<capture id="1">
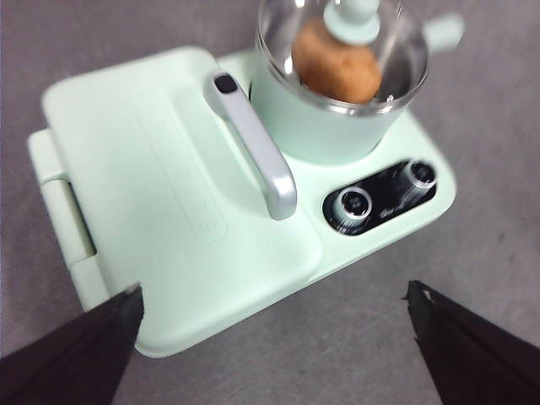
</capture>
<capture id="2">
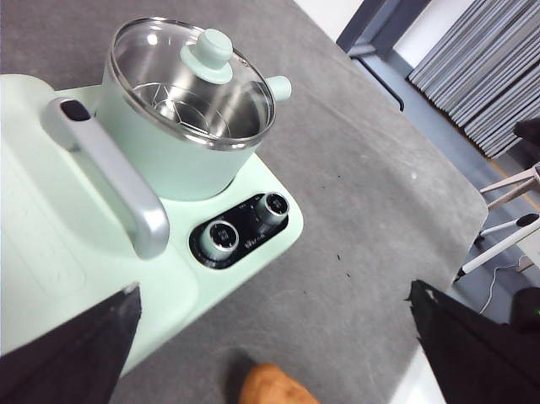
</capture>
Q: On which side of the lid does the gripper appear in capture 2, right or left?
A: right
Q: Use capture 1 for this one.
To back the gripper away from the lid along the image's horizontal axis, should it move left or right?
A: left
